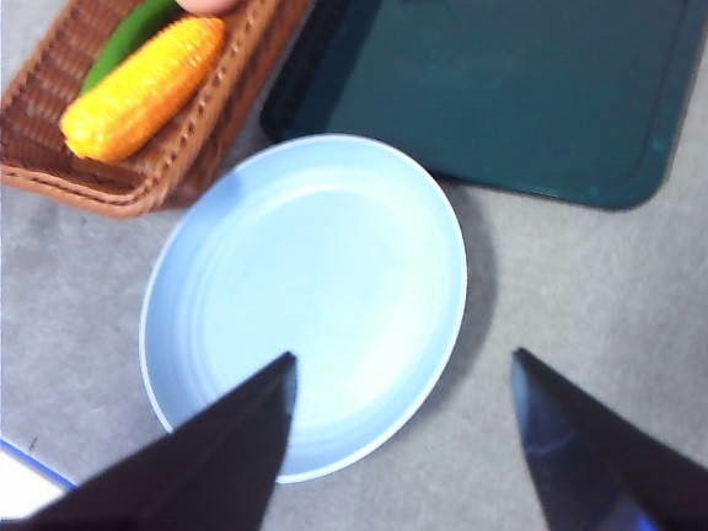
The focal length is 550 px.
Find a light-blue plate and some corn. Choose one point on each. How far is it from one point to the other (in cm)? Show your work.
Light-blue plate: pixel (321, 253), depth ≈ 34.5 cm
Corn: pixel (111, 122), depth ≈ 37.1 cm
Offset across the image ≈ 16.8 cm
Depth offset = 37.1 - 34.5 = 2.6 cm
Straight-line distance = √(offset across the image² + depth offset²) = √(16.8² + 2.6²) = 17.0 cm
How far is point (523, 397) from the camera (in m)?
0.109
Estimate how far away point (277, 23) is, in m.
0.390
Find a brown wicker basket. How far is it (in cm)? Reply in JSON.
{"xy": [173, 169], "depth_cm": 33.2}
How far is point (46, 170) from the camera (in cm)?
41.1
